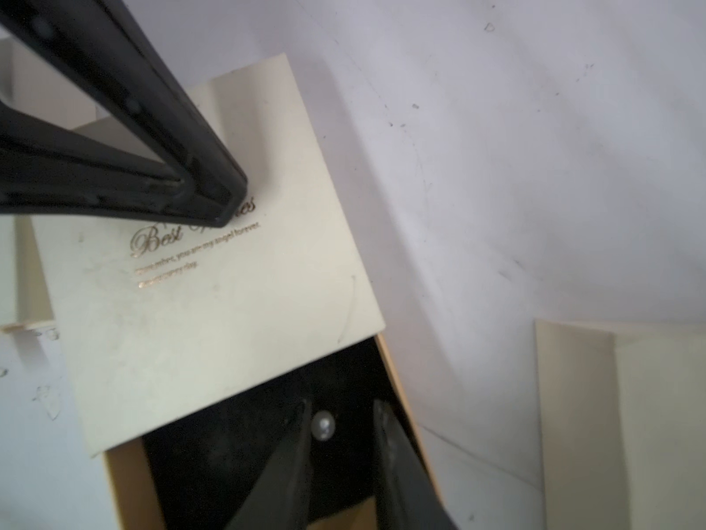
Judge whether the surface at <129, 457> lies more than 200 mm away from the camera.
No.

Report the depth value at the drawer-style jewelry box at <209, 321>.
It's 88 mm away.

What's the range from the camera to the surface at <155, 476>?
Somewhere near 99 mm.

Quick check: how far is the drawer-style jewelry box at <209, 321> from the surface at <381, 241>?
Looks like 73 mm.

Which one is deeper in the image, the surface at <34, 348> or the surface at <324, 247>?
The surface at <34, 348>.

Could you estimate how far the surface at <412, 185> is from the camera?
Somewhere near 131 mm.

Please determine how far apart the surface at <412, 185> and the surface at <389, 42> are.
Straight line: 66 mm.

